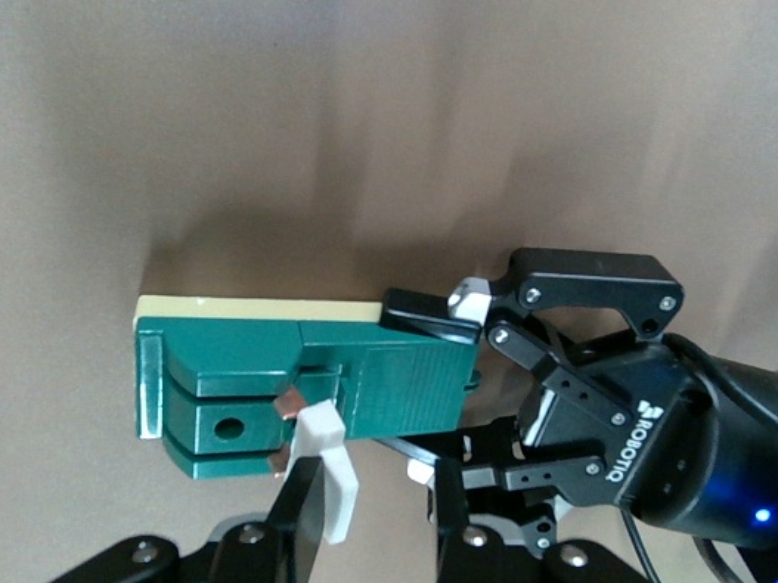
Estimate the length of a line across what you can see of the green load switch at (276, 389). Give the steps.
Real size ≈ 11.6 cm
Edge pixels: (137, 385), (465, 395)
Size in pixels = sqrt((465 - 137)^2 + (395 - 385)^2) = 328 px
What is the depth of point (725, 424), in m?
0.204
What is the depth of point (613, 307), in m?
0.201
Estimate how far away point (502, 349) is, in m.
0.209
